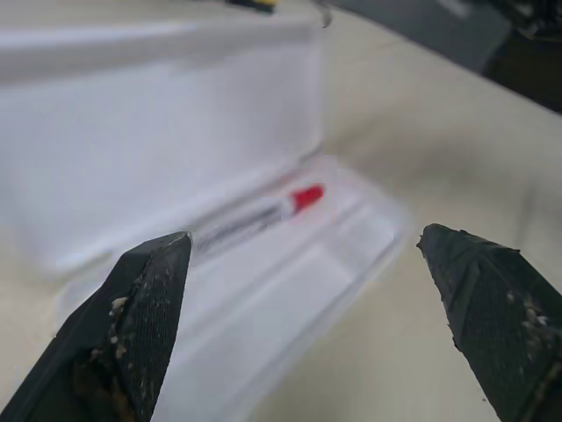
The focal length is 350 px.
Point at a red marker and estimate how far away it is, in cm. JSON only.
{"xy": [242, 224], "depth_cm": 19.8}
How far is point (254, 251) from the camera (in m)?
0.190
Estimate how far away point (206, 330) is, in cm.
15.5
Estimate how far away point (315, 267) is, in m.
0.195
